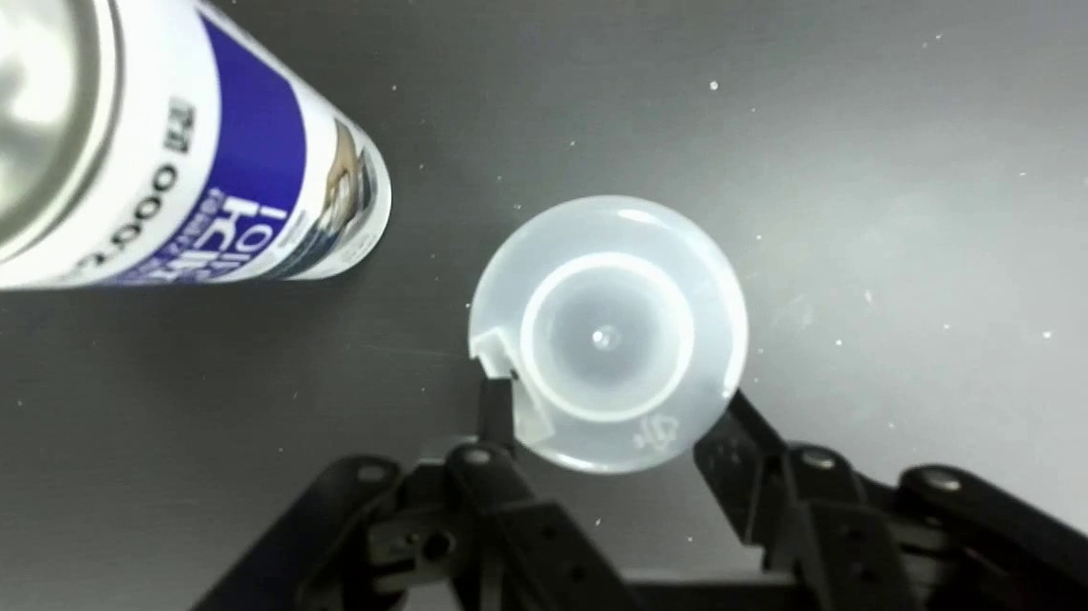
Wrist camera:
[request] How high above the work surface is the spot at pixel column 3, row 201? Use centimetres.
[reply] 17.2
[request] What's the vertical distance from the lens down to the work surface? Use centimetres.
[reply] 26.0
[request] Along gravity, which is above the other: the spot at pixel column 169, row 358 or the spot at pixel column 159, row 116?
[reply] spot at pixel column 159, row 116
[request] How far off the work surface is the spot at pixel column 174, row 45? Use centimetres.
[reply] 15.5
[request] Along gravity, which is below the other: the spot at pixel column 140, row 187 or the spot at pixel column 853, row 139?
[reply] spot at pixel column 853, row 139
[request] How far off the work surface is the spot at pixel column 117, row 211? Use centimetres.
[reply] 15.8
